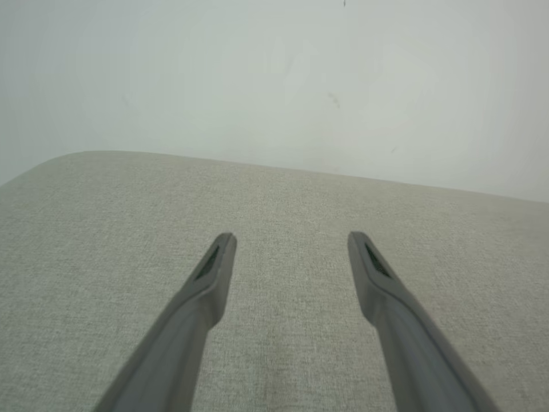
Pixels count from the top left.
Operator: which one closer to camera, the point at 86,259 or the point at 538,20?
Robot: point at 86,259
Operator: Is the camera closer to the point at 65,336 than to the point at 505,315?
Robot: Yes.
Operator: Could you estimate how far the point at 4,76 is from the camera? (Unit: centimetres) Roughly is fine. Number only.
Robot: 54
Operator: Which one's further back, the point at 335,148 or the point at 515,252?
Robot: point at 335,148
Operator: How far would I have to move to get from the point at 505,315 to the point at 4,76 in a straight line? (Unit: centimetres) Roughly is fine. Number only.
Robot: 87
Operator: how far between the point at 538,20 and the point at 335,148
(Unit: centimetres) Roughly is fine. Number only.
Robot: 46
